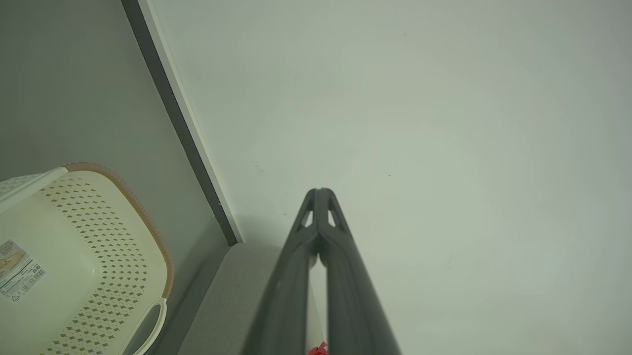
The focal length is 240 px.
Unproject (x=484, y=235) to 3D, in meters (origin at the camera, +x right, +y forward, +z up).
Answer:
(0.538, 0.768, -0.150)

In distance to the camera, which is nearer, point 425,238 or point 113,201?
point 113,201

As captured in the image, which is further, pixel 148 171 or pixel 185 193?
pixel 185 193

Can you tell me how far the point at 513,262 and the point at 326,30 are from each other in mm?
931

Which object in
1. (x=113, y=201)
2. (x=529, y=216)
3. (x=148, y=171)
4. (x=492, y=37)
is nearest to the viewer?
(x=113, y=201)

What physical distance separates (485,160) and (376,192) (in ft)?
0.987

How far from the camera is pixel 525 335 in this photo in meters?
0.954

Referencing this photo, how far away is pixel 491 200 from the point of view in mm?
702

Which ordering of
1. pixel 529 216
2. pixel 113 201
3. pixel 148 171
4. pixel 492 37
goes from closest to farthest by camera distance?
pixel 113 201 → pixel 492 37 → pixel 148 171 → pixel 529 216

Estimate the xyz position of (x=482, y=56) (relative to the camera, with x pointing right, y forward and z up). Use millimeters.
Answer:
(363, 515, 297)

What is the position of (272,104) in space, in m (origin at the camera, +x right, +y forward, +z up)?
(-0.119, 0.610, 0.218)

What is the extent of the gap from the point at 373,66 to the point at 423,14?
0.140 meters

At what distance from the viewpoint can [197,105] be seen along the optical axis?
0.626m

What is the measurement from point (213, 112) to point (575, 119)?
916mm

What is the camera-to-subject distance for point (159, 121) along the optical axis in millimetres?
629

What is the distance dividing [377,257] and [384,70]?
2.016ft

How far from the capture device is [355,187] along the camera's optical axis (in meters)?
0.723

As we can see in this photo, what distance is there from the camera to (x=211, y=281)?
0.694 metres

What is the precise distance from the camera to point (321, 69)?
1.837 ft

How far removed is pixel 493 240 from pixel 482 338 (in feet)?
1.847

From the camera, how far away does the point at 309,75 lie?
0.567 m

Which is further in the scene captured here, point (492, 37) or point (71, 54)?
point (492, 37)

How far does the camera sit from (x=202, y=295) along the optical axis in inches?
25.90
